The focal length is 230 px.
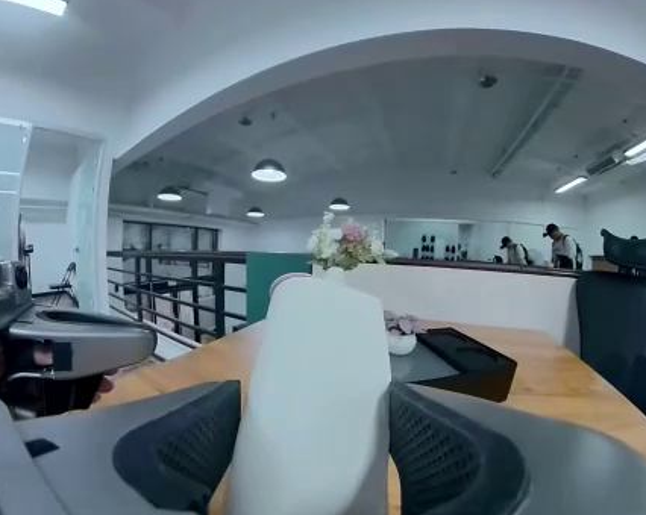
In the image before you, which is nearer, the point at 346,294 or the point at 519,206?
the point at 346,294

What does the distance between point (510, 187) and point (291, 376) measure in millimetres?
6060

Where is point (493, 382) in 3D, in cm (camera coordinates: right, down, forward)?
(29.1, 20.6, 30.5)

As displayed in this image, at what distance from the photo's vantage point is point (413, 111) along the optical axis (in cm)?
313.0

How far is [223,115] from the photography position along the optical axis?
3.192 m

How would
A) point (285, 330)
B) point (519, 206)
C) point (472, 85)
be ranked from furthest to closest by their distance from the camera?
point (519, 206) → point (472, 85) → point (285, 330)

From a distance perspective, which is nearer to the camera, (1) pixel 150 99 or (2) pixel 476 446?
(2) pixel 476 446

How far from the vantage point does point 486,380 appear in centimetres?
30.3

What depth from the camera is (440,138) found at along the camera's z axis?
3702mm

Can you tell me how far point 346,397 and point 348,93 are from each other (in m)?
3.733

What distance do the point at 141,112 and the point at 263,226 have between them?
174.46 inches

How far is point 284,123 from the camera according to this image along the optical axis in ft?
11.484

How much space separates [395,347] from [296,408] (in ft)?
1.203

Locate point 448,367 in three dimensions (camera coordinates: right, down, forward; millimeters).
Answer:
(219, 188, 347)

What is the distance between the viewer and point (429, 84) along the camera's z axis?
8.320ft

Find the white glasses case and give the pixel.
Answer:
(314,429)

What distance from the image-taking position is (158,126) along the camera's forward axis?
5.588 ft

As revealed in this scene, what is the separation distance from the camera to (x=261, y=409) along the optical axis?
75 mm
